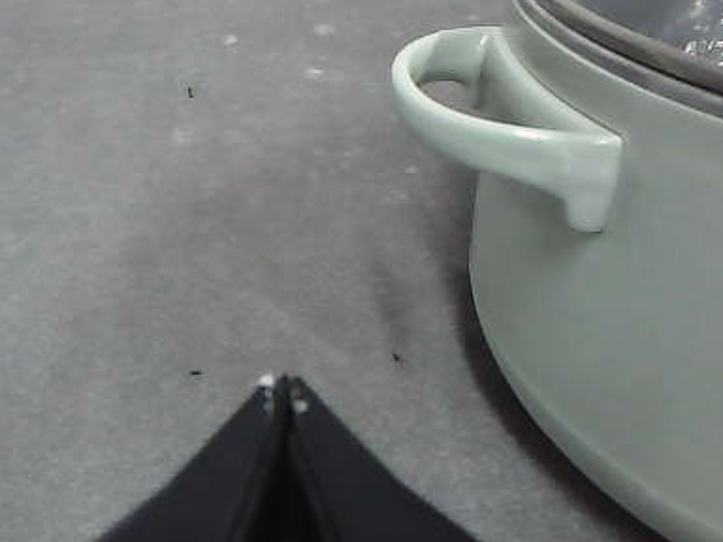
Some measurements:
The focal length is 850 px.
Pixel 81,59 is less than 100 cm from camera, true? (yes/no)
Yes

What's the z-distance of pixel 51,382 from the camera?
30.4 cm

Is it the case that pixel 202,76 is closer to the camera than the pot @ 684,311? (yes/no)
No

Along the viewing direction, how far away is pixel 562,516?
25.7 cm

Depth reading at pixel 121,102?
49.4 cm

